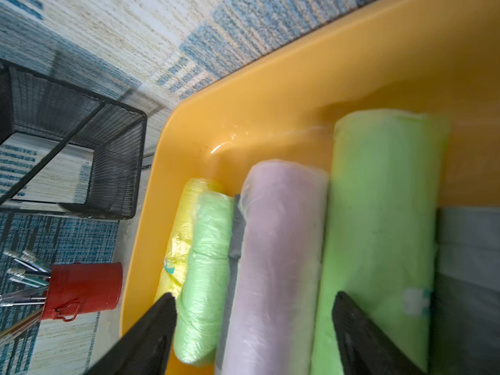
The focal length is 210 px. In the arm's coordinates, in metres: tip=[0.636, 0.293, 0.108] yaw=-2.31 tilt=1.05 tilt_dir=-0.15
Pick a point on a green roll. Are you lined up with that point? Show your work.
Green roll: at (389, 143)
Where the gripper would land if lowered vertically: (279, 302)
Error right in the picture ≈ 0.058 m
Error up in the picture ≈ 0.067 m
Picture right, in the arm's axes = (cos(yaw), sin(yaw)) = (cos(-2.31), sin(-2.31)) = (-0.674, -0.739)
Picture up, in the arm's axes = (-sin(yaw), cos(yaw)) = (0.739, -0.674)
Move = error right * picture right + error up * picture up = 0.058 * (-0.674, -0.739) + 0.067 * (0.739, -0.674) = (0.010, -0.088) m
New position = tip + move = (0.636, 0.293) + (0.010, -0.088) = (0.646, 0.205) m
Length of the move = sqrt(0.010^2 + (-0.088)^2) = 0.089 m
Lined up (within 0.02 m)? 0.089 >= 0.02, so no
